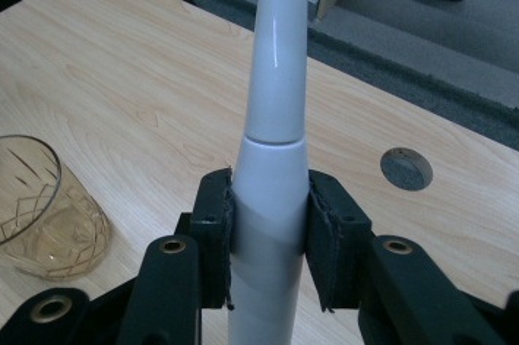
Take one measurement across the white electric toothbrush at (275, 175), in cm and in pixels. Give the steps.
Real span ≈ 2.0 cm
Edge pixels: (234, 174), (307, 176)
Span in pixels = sqrt((307 - 234)^2 + (176 - 174)^2) = 73 px
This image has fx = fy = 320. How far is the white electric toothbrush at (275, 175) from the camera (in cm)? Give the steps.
Depth = focal length * real span / span in pixels = 320 * 2.0 / 73 = 8.8 cm
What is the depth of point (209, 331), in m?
0.238
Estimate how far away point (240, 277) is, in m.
0.096
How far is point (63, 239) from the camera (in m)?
0.208
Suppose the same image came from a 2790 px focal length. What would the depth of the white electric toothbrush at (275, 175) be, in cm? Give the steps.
Depth = focal length * real span / span in pixels = 2790 * 2.0 / 73 = 76.4 cm
